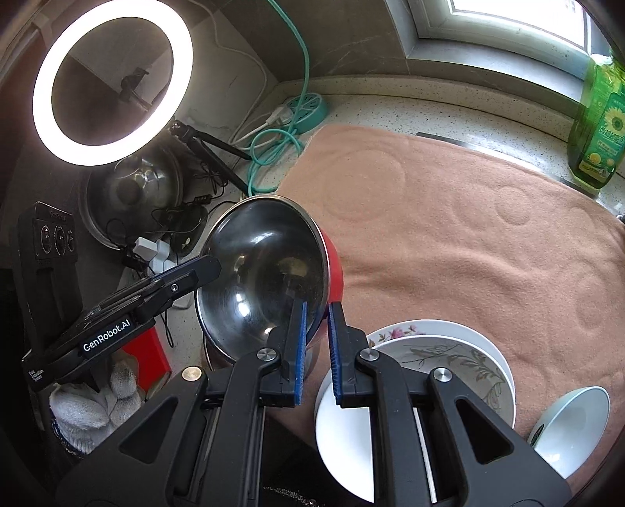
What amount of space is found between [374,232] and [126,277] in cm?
70.4

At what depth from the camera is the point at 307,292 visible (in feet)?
0.54

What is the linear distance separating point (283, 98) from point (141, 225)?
49.0cm

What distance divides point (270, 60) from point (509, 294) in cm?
65.2

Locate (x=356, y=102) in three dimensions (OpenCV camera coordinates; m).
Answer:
(0.088, -0.302, 0.434)

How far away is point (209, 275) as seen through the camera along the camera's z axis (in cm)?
15.8

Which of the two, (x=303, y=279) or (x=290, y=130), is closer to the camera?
(x=303, y=279)

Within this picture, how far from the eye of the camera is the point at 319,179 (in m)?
0.35

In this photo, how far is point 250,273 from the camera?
0.603ft

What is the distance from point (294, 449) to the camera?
23.2 cm

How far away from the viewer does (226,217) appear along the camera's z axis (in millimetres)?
166

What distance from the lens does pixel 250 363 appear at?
0.07 metres

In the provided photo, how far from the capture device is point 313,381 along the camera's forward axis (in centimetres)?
25.0

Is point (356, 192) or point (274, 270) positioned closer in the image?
point (274, 270)

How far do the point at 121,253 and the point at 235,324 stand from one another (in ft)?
1.52

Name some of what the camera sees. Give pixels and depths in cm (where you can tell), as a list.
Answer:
- green soap bottle [597,129]
- small white bowl [574,421]
- steel lid [132,191]: 45.6 cm
- ring light [109,78]
- peach towel [468,218]: 23.1 cm

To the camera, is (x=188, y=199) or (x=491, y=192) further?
(x=188, y=199)

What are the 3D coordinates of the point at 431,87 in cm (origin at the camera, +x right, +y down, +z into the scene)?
(20.9, -28.4, 32.0)
